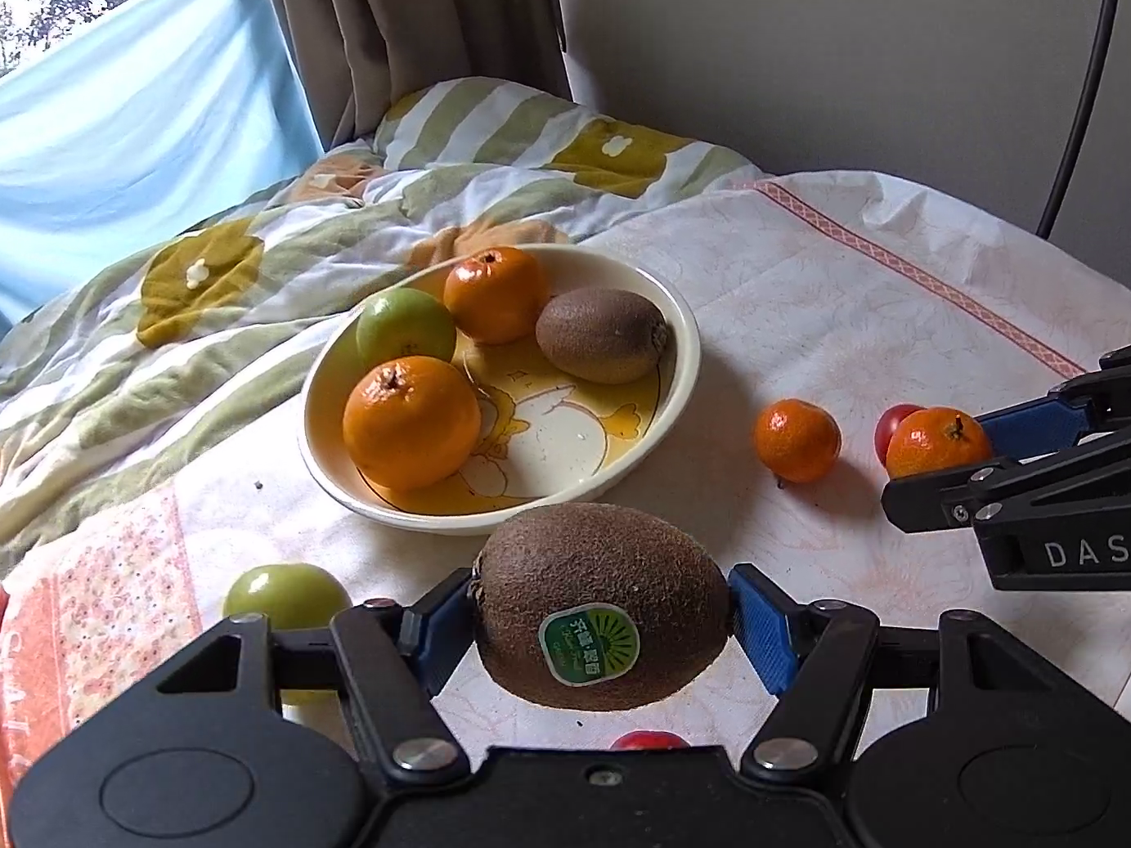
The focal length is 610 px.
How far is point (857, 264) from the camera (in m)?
0.367
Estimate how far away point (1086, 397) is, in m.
0.153
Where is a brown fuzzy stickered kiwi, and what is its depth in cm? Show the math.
Location: (576, 587)
Edge pixels: (477, 606), (729, 606)
Apparent span = 729 − 477 = 252 px
Actual span ≈ 5.5 cm
Distance = focal length × actual span / apparent span = 610 × 5.5 / 252 = 13.3 cm
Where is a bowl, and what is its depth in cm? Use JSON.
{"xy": [558, 439], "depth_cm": 28.4}
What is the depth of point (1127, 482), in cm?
8.9
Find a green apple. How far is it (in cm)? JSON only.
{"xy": [403, 321], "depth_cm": 28.9}
